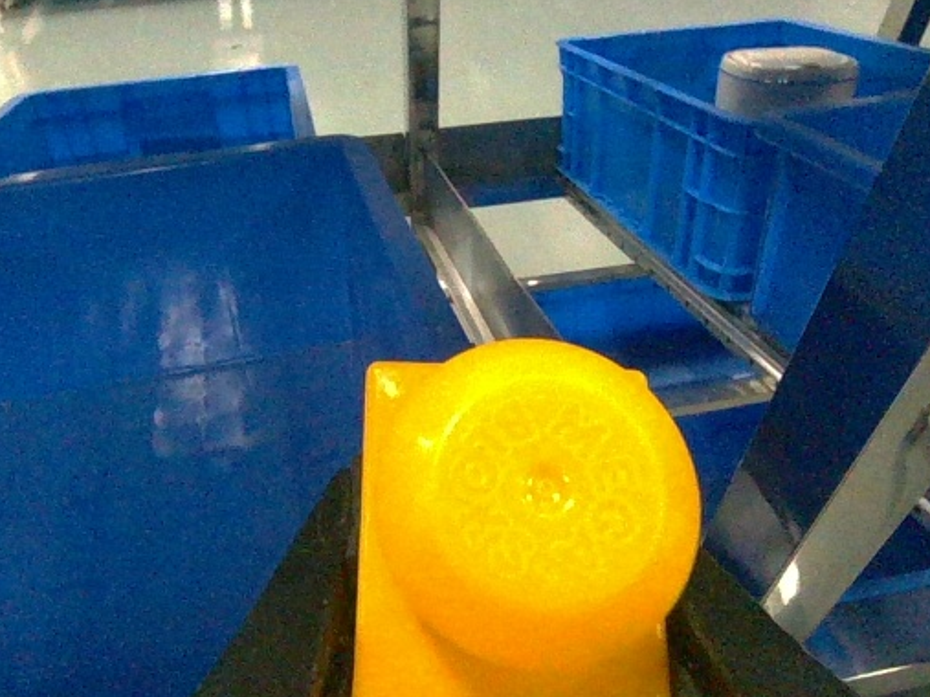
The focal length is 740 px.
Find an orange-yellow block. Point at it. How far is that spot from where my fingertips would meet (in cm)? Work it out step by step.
Where the fingertips would meet: pixel (471, 500), depth ≈ 10.0 cm
Orange-yellow block: pixel (525, 518), depth ≈ 6.4 cm
Forward = object depth - fingertip depth = 6.4 - 10.0 = -3.6 cm
Right of the fingertips ≈ 0.1 cm
Down from the fingertips ≈ -0.7 cm
Distance = √(forward² + right² + down²) = √((-3.6)² + 0.1² + (-0.7)²) = 3.7 cm
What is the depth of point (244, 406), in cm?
53.6
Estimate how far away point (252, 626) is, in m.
0.067
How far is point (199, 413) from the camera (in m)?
0.531
